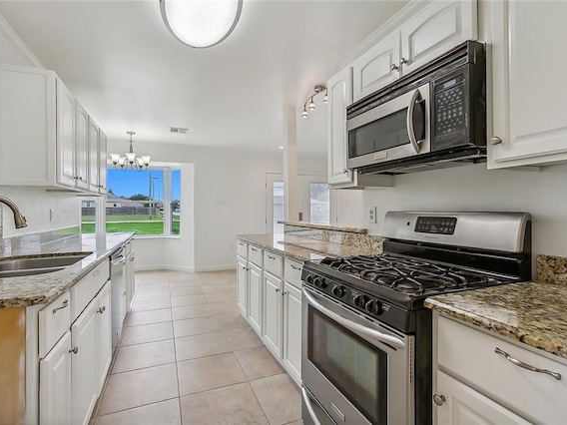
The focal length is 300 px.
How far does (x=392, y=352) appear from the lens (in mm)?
1084

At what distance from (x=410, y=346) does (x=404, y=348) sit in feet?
0.07

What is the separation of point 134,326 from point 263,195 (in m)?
3.77

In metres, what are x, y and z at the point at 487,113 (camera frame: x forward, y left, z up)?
(1.22, -0.82, 0.40)

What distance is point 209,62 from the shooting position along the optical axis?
2477mm

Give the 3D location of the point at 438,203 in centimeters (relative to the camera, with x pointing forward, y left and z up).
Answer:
(176, -90, 6)

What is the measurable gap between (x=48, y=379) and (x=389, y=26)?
2603 mm

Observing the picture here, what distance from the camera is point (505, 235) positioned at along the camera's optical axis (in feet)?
4.29

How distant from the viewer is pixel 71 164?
237cm

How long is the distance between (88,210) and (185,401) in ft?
15.4

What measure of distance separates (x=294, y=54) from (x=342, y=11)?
58 cm

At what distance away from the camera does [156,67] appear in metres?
2.54

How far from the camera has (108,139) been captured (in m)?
5.01

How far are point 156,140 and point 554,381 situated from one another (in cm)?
552

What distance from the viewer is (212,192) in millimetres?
5801

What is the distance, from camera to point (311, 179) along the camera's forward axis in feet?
23.1

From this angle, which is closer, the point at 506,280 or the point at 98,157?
the point at 506,280

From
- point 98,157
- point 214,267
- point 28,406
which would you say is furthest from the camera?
point 214,267

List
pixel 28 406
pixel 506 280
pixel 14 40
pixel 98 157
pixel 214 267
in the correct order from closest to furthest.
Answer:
pixel 28 406 → pixel 506 280 → pixel 14 40 → pixel 98 157 → pixel 214 267

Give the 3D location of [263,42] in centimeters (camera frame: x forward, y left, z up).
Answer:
(220, 16, 127)

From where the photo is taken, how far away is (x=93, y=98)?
3.20 meters

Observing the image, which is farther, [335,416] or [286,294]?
[286,294]
